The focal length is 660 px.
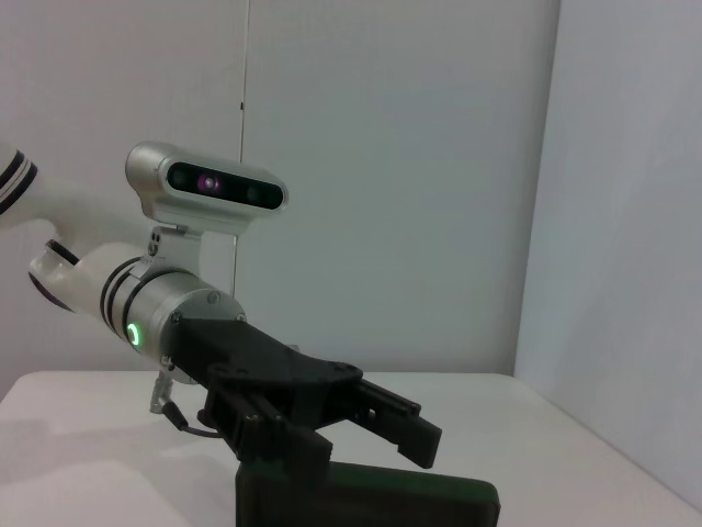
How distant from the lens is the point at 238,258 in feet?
2.412

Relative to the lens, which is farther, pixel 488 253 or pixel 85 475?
pixel 488 253

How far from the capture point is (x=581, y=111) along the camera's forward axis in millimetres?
718

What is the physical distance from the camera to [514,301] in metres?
0.835

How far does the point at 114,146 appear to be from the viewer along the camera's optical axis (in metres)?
0.676

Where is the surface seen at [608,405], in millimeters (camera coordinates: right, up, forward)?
(247, -138, 661)

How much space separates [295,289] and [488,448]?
0.276 metres

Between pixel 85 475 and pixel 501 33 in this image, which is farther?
pixel 501 33

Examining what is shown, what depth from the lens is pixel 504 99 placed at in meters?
0.768

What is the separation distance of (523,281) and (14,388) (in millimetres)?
578

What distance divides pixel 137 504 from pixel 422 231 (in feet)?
1.436

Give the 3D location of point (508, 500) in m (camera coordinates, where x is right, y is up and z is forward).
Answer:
(0.121, -0.189, 0.539)

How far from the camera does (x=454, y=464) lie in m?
0.590

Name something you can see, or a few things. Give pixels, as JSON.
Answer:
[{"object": "dark green case", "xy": [406, 500]}]

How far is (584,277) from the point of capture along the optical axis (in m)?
0.704

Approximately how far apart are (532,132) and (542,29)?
0.114 metres

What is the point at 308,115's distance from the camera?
0.716m

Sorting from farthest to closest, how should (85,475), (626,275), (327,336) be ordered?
(327,336) > (626,275) > (85,475)
